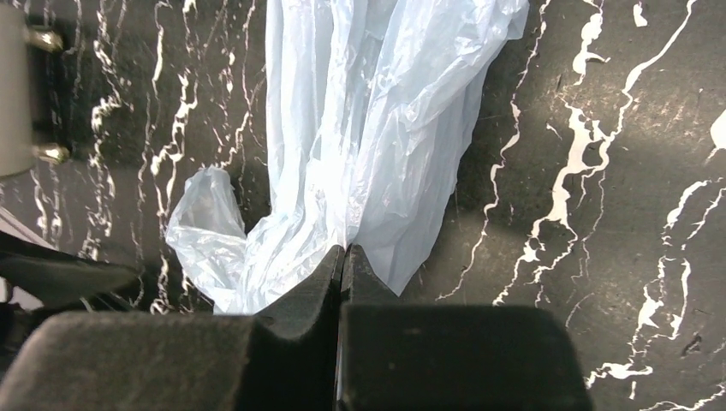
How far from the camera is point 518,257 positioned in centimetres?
22.4

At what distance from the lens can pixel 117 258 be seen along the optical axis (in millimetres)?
436

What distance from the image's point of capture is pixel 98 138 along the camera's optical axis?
1.345ft

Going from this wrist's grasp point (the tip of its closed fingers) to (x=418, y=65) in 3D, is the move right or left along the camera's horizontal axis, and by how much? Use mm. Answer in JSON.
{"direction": "right", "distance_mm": 30}

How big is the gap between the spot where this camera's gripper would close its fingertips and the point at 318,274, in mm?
41

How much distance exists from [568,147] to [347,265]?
0.500ft

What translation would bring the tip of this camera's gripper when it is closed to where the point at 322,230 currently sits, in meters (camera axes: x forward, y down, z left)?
(0.017, -0.008, 0.011)

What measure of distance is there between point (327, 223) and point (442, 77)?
7.8 centimetres

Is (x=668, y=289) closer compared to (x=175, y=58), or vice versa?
(x=668, y=289)

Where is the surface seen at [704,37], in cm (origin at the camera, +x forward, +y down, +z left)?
(16.9, -7.9, -15.6)

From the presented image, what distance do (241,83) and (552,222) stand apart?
25.2cm

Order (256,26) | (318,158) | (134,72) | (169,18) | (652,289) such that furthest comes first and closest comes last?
1. (134,72)
2. (169,18)
3. (256,26)
4. (652,289)
5. (318,158)

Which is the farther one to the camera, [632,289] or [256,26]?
[256,26]

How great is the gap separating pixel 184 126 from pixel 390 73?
0.259 metres

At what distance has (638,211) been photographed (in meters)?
0.192

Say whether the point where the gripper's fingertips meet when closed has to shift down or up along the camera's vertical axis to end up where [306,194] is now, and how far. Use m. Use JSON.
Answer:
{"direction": "up", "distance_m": 0.024}

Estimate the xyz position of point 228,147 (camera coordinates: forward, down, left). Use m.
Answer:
(0.320, -0.053, 0.117)

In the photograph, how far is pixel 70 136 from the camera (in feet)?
1.432

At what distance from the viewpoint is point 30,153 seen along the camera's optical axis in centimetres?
41.4

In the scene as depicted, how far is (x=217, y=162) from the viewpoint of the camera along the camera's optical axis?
1.082 ft

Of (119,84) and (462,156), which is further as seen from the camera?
(119,84)

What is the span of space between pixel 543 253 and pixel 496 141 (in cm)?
7.2

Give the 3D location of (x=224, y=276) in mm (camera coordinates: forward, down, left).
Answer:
(245, 45, 92)

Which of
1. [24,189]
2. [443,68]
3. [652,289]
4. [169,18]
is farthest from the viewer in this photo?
[24,189]

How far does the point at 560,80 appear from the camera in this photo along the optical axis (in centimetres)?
19.8

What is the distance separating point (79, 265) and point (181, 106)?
6.19 inches

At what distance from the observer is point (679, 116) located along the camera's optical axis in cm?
17.8
